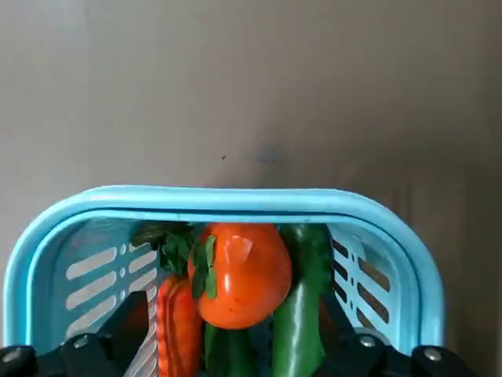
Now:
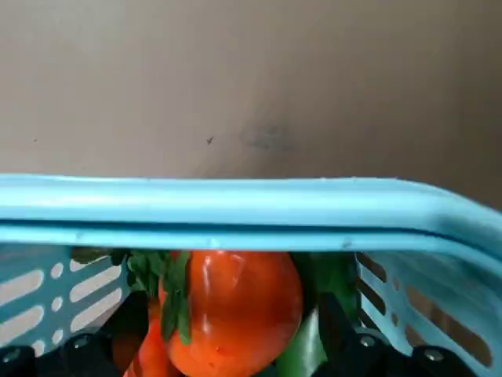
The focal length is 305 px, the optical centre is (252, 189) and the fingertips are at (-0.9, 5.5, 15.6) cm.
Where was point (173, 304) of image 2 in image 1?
[201, 272]
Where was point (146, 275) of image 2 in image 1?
[175, 258]
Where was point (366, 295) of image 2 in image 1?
[337, 270]
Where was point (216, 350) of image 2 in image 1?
[234, 300]
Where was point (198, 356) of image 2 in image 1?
[221, 305]
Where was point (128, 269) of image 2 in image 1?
[162, 254]
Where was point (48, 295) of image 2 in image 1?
[118, 265]
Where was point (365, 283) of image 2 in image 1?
[337, 262]
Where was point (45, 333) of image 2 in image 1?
[116, 291]
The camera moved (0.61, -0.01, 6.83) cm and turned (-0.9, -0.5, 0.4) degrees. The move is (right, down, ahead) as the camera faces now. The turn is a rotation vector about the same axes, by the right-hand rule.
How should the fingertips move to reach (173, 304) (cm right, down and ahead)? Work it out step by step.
Match in image 1: (201, 272)
Lens distortion: small
Corrected for the turn = (201, 272) rotated by (0.9, 0.5, -0.4) degrees = (204, 267)
Disparity in y = 267 - 304 = -37 px
Pixels from centre = 267 - 189 = 78 px
Depth = (focal length * move down - pixels from centre * move ahead) / disparity = (305 * (-0.01) - 78 * 6.83) / (-37) = (-3.05 - 532.74) / (-37) = -535.79 / (-37) = 14.5 cm
Right of the camera = (x - centre x) * depth / focal length = (173 - 252) * 14.5 / 305 = -3.8 cm
Down from the camera = (y - centre y) * depth / focal length = (304 - 189) * 14.5 / 305 = 5.5 cm
Offset = (right, down, depth) - fingertips = (-3.8, 5.5, 14.5) - (-0.9, 5.5, 15.6) = (-2.9, 0.0, -1.1) cm
Is that point where the fingertips would close? maybe
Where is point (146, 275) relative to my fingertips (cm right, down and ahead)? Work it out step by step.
Match in image 1: (175, 258)
Lens distortion: small
Corrected for the turn = (175, 258) rotated by (0.9, 0.5, -0.4) degrees = (179, 253)
Disparity in x = 179 - 146 = 33 px
Pixels from centre = 179 - 252 = -73 px
Depth = (focal length * move right - pixels from centre * move ahead) / disparity = (305 * 0.61 - (-73) * 6.83) / 33 = (186.05 - (-498.59)) / 33 = 684.64 / 33 = 20.7 cm
Right of the camera = (x - centre x) * depth / focal length = (146 - 252) * 20.7 / 305 = -7.2 cm
Down from the camera = (y - centre y) * depth / focal length = (275 - 189) * 20.7 / 305 = 5.8 cm
Offset = (right, down, depth) - fingertips = (-7.2, 5.8, 20.7) - (-0.9, 5.5, 15.6) = (-6.3, 0.3, 5.1) cm
Is that point where the fingertips would close? no
